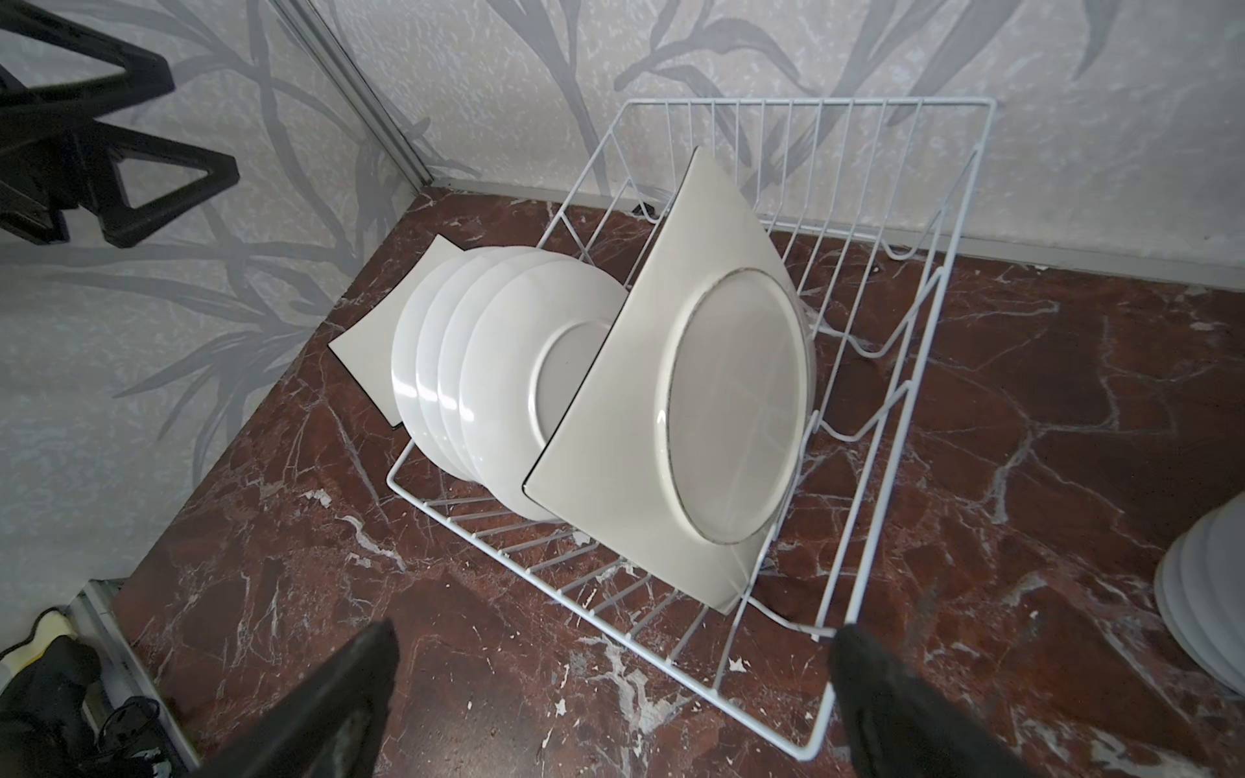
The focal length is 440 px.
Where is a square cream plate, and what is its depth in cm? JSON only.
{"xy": [663, 468], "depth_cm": 22.4}
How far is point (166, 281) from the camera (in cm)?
57.1
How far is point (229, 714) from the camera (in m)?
0.435
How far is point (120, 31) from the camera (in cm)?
48.5
